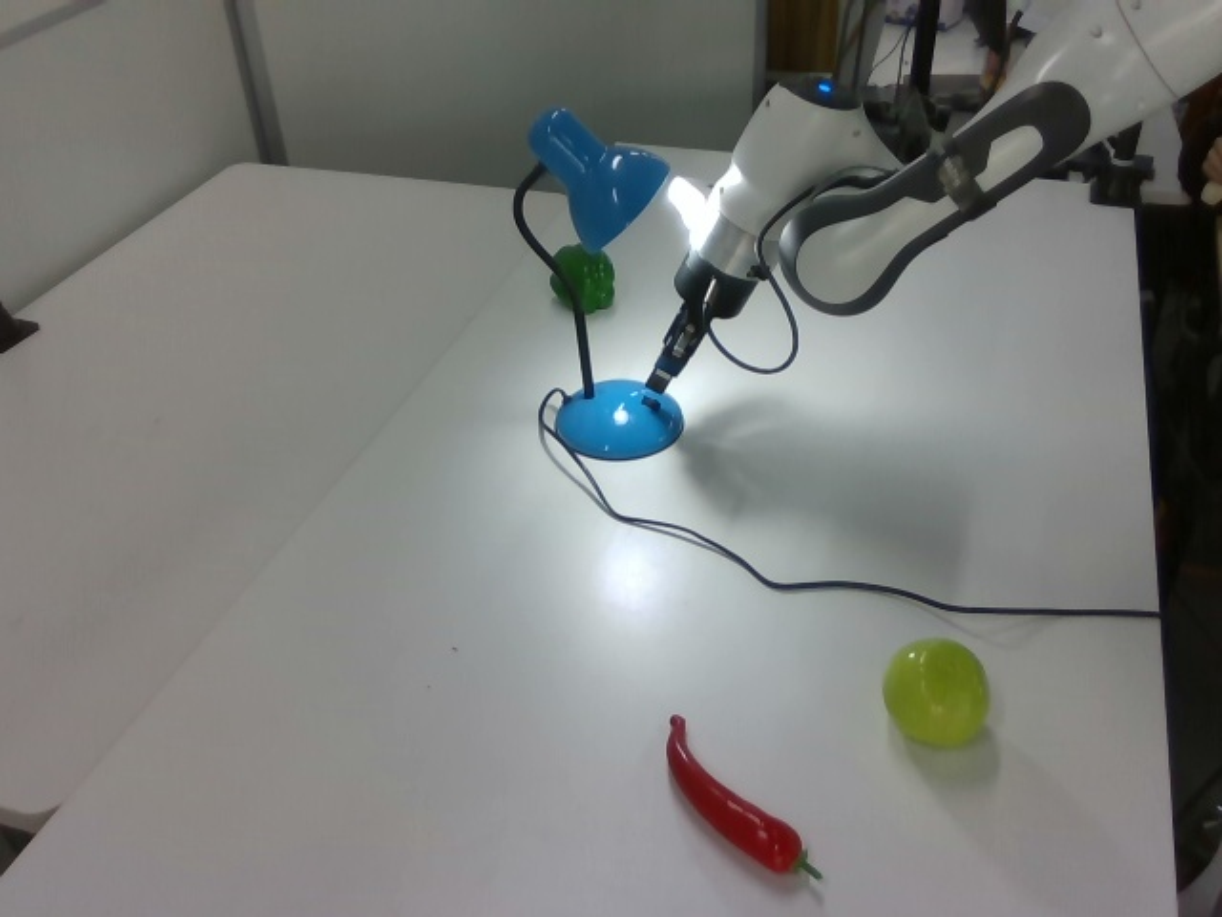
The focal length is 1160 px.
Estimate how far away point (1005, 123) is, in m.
0.865
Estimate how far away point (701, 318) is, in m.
1.117
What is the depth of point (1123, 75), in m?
0.849
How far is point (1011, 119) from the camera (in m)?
0.863
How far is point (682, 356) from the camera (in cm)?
112.2
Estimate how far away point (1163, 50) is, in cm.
83.7
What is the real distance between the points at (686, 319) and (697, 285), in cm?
3.8
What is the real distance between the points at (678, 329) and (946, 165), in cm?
32.2
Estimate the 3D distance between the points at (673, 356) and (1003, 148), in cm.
36.9
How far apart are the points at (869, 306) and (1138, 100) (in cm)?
24.7
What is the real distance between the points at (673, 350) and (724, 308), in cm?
6.3
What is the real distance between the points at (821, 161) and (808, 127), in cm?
3.5
